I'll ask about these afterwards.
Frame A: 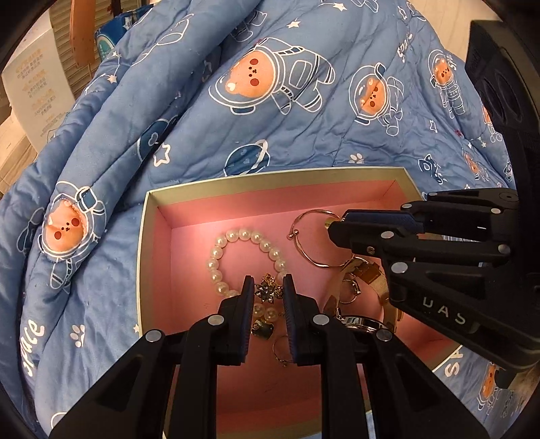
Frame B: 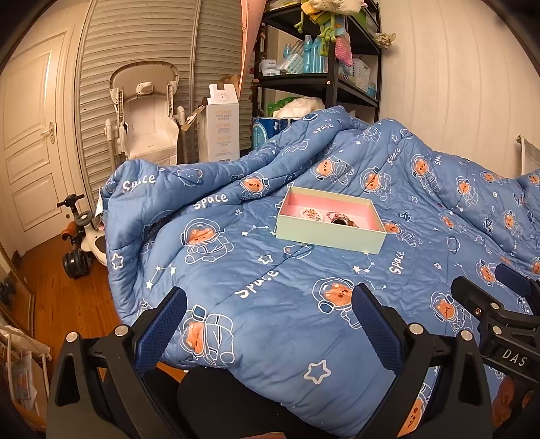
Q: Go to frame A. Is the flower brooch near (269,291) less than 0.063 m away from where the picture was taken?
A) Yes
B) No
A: B
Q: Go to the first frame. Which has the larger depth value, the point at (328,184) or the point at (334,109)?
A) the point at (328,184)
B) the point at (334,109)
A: B
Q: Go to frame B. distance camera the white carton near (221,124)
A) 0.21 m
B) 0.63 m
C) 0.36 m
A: B
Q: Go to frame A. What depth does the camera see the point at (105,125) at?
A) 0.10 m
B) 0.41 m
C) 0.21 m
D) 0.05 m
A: A
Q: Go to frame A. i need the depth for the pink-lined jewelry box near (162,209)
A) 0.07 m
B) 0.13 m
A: B
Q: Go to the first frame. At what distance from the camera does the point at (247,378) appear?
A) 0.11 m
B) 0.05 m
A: A
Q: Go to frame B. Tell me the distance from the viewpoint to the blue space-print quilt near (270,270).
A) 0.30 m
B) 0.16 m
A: A
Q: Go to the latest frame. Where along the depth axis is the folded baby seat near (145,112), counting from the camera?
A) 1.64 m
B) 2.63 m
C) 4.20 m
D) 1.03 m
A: D
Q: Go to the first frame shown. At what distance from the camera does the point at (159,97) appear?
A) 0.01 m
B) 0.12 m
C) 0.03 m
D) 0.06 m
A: B
